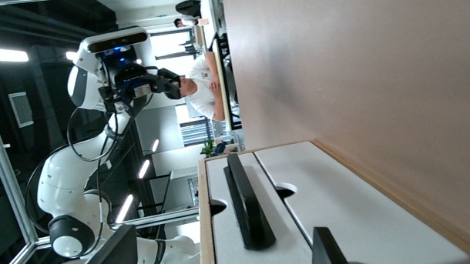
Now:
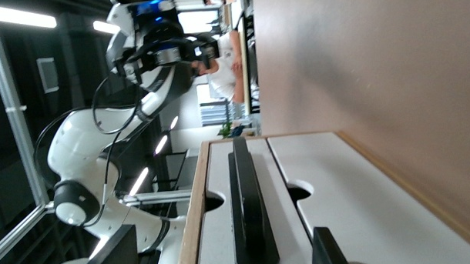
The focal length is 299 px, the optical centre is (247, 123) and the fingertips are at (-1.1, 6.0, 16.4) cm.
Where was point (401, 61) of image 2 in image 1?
[355, 81]
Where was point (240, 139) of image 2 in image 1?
[232, 155]
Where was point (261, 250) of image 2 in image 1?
[262, 235]
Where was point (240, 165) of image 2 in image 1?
[236, 176]
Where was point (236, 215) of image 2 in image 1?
[239, 213]
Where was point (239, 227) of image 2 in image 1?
[243, 221]
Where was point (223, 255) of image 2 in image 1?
[233, 243]
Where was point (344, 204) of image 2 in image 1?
[322, 197]
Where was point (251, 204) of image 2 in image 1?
[251, 201]
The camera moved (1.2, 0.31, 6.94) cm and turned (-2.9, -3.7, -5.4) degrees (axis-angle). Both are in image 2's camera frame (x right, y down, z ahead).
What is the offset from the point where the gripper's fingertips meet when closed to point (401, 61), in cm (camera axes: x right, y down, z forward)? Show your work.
In image 1: (355, 81)
Lens distortion: small, but the parallax is too slight for a reliable depth
Estimated depth ~ 27.7 cm
Right of the camera ~ 14.5 cm
Down from the camera ~ -5.8 cm
From the fingertips = (right, down, depth) - fingertips = (14.5, -5.8, 27.7) - (-1.1, 6.0, 16.4) = (15.6, -11.8, 11.3) cm
Between the fingers? no
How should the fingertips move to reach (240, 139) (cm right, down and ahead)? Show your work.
In image 1: (232, 155)
Lens distortion: small
Without the rotation = (232, 155) rotated by (2.9, 3.7, 5.4) degrees = (249, 139)
Shift in x = 249 - 240 = 9 px, too small to triangulate
Estimated depth ~ 32.9 cm
Right of the camera = (x - centre x) * depth / focal length = (240 - 247) * 32.9 / 299 = -0.8 cm
Down from the camera = (y - centre y) * depth / focal length = (139 - 123) * 32.9 / 299 = 1.8 cm
From the fingertips = (right, down, depth) - fingertips = (-0.8, 1.8, 32.9) - (-1.1, 6.0, 16.4) = (0.3, -4.2, 16.5) cm
Between the fingers? no
